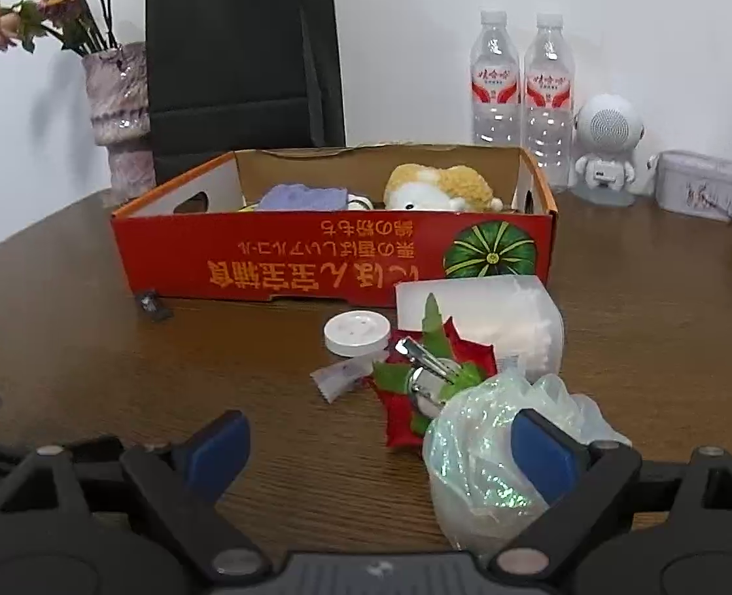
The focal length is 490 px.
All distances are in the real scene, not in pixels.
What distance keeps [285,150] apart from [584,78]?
0.378 metres

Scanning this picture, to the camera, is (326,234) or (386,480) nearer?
(386,480)

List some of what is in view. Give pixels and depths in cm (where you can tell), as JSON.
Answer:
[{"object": "crinkly plastic bag", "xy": [480, 460], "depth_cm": 12.8}, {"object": "red flower clip", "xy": [434, 375]}]

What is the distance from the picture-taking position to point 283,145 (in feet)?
1.834

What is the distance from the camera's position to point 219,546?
59 millimetres

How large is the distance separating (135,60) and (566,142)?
0.592 meters

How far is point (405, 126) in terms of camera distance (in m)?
0.622

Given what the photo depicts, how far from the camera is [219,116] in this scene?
56.6cm

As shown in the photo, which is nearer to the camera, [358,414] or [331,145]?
[358,414]

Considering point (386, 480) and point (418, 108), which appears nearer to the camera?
point (386, 480)

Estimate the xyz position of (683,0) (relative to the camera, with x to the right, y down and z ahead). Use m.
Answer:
(0.392, -0.374, 0.426)

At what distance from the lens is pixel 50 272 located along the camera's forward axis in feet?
1.456

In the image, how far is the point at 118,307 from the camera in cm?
35.8

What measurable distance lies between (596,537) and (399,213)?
0.792 ft

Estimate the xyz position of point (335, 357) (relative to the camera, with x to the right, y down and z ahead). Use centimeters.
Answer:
(-1.8, 3.5, 28.2)

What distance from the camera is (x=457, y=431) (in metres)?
0.137

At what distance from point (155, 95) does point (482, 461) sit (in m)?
0.637

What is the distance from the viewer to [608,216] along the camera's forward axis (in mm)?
473
